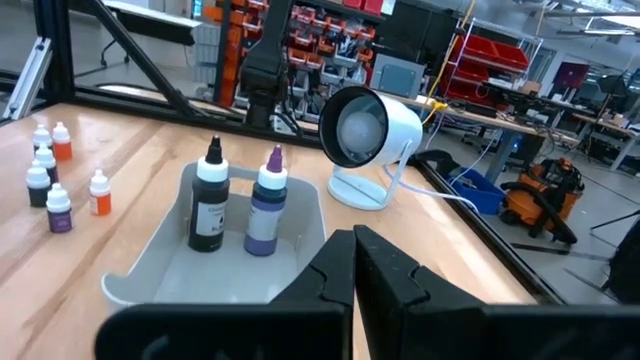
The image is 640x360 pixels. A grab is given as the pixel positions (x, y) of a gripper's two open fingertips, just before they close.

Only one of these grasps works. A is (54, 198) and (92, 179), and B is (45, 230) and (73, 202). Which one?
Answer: B

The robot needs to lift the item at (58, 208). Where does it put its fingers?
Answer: [[33, 219], [84, 212]]

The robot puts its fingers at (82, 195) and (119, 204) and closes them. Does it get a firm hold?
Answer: Yes

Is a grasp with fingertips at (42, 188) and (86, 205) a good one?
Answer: No

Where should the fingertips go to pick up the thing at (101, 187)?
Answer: [[79, 201], [121, 198]]

